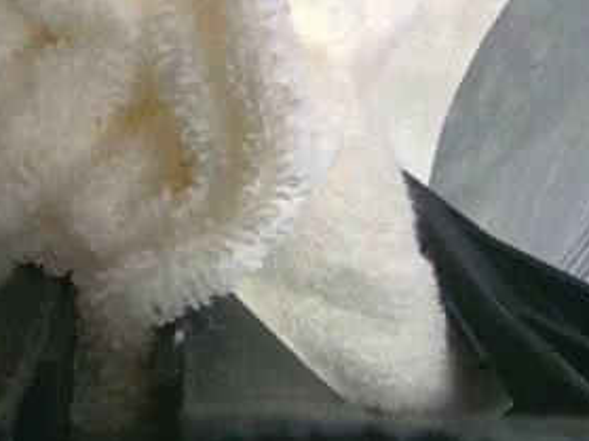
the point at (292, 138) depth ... 105 mm.
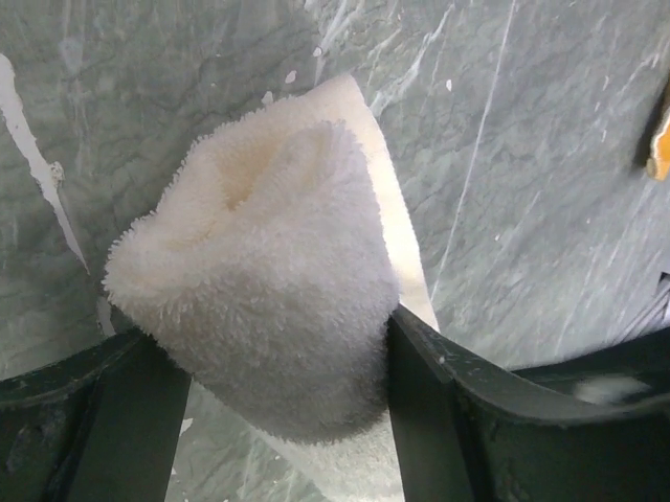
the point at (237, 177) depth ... 123 mm.
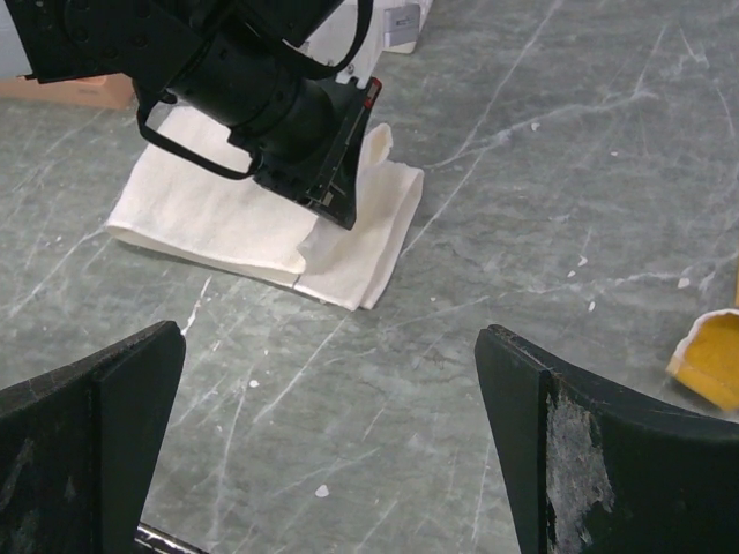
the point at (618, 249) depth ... 434 mm.
